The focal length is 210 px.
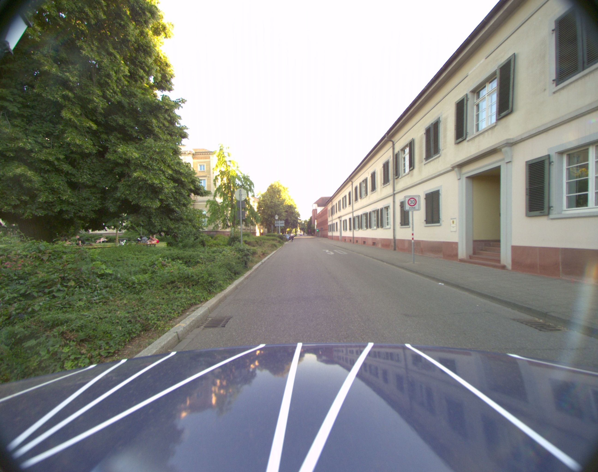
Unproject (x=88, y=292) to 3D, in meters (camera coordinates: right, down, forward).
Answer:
(-3.63, 0.92, 3.61)

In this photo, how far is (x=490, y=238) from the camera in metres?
8.50

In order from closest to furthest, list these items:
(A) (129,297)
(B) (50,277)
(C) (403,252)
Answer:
(B) (50,277)
(A) (129,297)
(C) (403,252)

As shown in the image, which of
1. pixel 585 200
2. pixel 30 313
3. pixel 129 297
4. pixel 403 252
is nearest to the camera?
pixel 30 313

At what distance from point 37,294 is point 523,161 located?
11.3m

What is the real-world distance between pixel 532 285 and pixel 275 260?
1083 centimetres

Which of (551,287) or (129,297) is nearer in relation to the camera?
(129,297)

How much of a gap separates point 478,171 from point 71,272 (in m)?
11.8

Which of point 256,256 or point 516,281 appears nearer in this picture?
point 516,281

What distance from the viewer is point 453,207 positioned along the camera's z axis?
918 cm

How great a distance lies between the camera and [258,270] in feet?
32.2

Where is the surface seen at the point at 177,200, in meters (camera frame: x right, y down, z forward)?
(-5.43, -1.69, 9.33)

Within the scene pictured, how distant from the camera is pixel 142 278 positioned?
17.3ft

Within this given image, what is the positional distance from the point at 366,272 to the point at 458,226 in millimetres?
4446

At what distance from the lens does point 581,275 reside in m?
5.01

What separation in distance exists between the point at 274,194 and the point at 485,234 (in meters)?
45.7

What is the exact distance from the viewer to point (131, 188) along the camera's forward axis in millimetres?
7526

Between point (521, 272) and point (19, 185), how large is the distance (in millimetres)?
15522

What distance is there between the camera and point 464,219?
8.57 m

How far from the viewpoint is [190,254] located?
863 centimetres

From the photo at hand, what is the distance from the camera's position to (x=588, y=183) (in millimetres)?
4990

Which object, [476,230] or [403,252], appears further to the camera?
[403,252]

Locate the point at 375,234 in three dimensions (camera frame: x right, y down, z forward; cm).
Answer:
(674, -30, 1883)
